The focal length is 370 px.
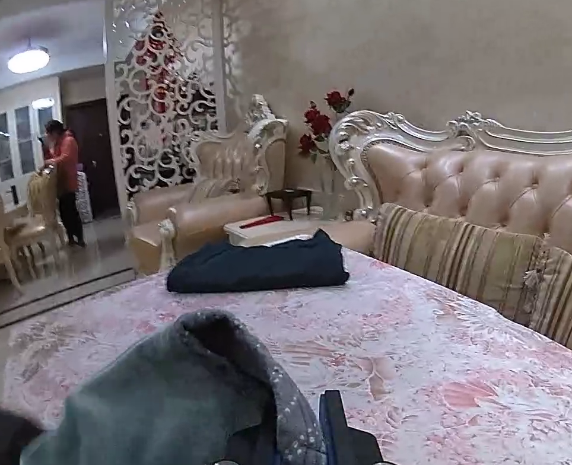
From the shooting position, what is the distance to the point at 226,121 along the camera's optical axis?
2.791 meters

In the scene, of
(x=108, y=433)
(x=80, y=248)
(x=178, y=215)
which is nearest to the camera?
(x=108, y=433)

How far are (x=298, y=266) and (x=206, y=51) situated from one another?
8.420 feet

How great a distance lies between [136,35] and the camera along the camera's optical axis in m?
2.330

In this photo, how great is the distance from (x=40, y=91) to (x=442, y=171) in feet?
16.591

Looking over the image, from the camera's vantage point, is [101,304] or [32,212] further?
[32,212]

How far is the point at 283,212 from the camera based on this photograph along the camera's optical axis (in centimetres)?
186.7

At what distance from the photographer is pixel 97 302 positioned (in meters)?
0.699

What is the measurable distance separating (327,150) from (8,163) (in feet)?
14.635

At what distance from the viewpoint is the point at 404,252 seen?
1.006 m

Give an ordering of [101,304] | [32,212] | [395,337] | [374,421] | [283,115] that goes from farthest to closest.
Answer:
[32,212] > [283,115] > [101,304] > [395,337] > [374,421]

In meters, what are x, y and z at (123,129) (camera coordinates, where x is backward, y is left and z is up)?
(-2.431, 1.174, 0.803)

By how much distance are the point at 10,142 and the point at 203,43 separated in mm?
3216

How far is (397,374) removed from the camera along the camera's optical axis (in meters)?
0.432

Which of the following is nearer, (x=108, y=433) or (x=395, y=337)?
(x=108, y=433)

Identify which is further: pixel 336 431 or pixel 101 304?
pixel 101 304

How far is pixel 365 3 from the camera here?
4.849 feet

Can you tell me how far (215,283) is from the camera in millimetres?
686

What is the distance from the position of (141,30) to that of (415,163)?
233.4 centimetres

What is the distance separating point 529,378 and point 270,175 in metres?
1.701

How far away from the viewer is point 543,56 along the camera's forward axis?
0.896m

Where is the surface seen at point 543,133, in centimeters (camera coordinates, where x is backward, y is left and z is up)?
(-92.9, -80.3, 36.3)

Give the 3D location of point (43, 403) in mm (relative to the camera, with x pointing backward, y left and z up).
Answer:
(-396, 355, -222)
